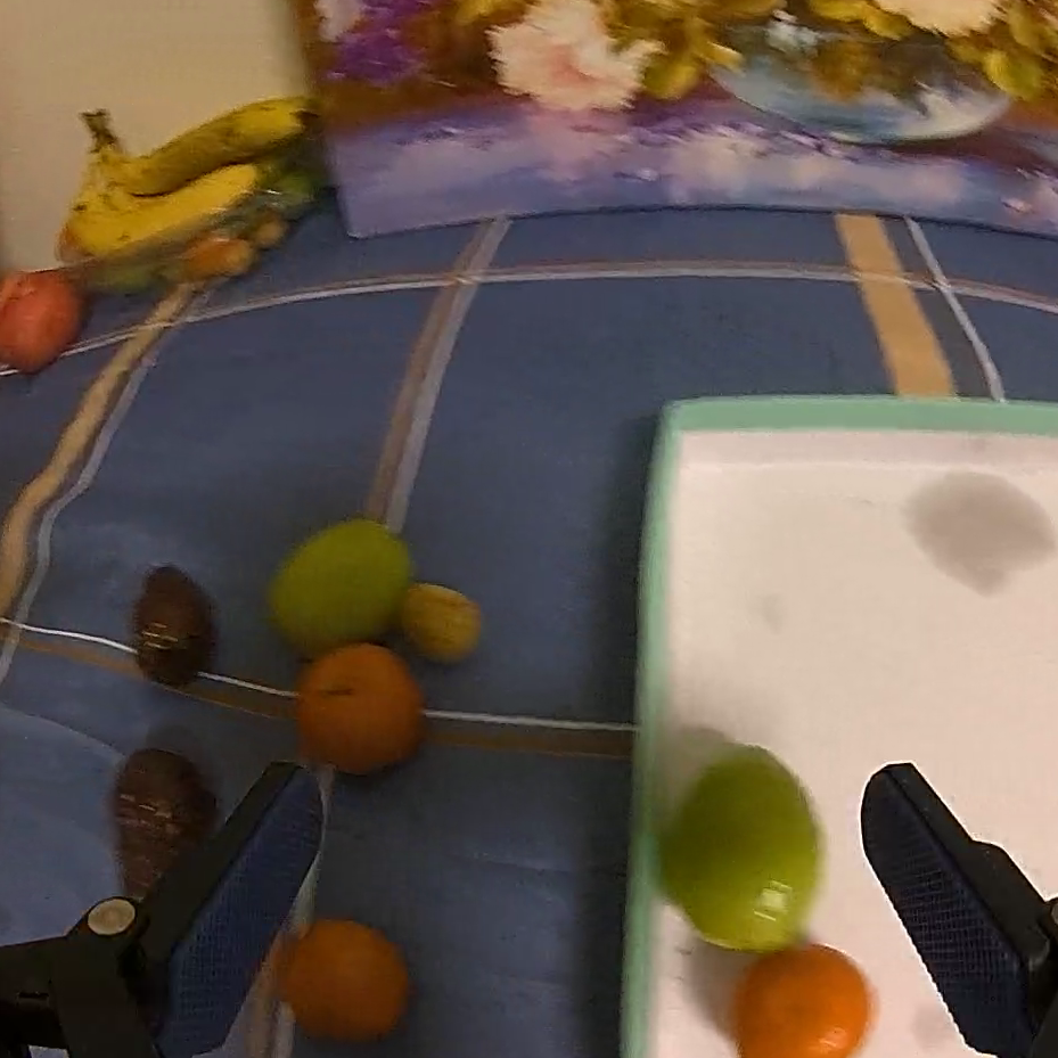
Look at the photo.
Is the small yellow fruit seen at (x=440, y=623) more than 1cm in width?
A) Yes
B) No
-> A) Yes
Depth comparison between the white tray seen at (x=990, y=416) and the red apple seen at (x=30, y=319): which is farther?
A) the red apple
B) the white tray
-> A) the red apple
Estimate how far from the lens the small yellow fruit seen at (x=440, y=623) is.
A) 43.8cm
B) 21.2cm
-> B) 21.2cm
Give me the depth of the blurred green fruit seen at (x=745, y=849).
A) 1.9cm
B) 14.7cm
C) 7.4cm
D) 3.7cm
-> B) 14.7cm
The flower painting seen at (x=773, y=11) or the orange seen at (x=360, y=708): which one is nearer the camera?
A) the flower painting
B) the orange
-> B) the orange
